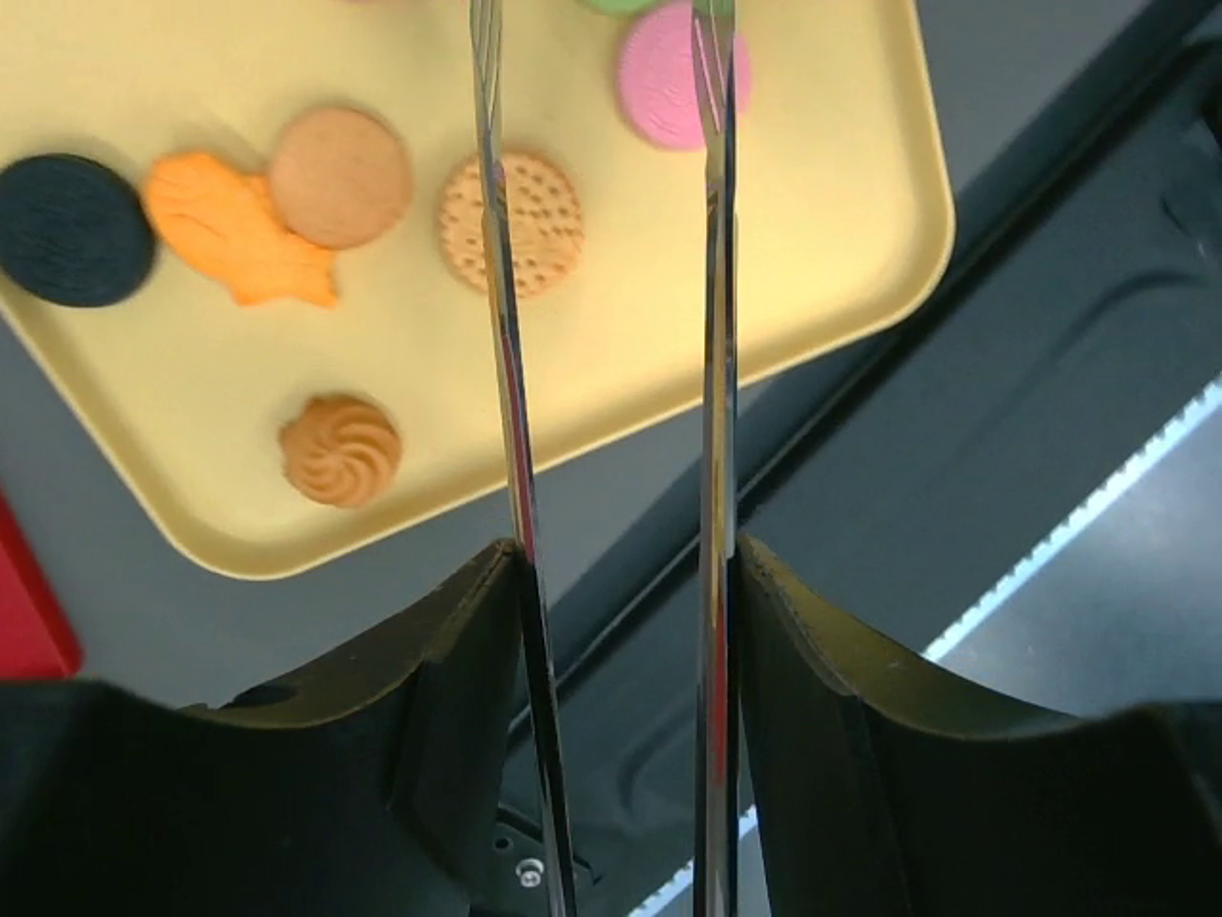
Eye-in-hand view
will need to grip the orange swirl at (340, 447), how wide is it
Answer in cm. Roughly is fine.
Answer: 4 cm
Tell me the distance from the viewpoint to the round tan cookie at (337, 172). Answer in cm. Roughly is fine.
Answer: 23 cm
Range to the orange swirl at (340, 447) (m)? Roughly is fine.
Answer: 0.26 m
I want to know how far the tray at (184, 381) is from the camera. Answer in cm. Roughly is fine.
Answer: 26 cm
